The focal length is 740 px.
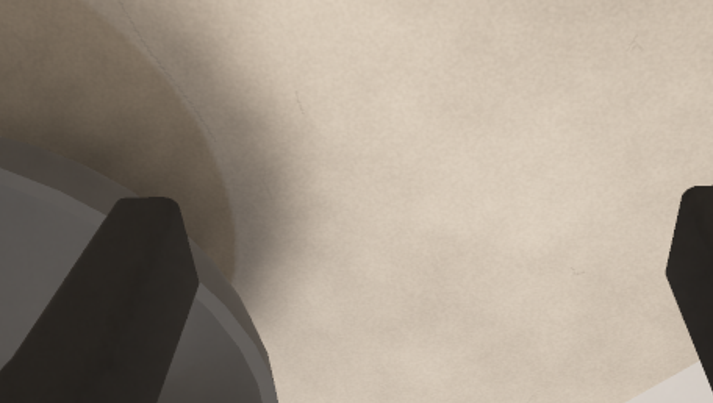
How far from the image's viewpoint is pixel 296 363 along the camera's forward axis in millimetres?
186

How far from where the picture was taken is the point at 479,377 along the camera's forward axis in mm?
184

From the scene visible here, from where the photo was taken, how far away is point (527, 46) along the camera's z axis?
12.5cm

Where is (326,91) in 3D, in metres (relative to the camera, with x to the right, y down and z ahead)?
(-0.005, -0.020, 0.136)

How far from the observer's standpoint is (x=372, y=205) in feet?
0.499

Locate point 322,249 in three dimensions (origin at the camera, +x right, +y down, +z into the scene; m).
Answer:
(-0.007, 0.010, 0.161)

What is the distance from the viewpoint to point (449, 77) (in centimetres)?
13.1

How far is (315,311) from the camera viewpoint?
0.174m

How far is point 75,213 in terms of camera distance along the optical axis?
116 mm

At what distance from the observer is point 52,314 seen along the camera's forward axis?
7.8cm

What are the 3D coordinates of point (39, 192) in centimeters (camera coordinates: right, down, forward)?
(-4.6, -0.2, 11.4)

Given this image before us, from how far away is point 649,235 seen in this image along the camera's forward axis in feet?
0.491
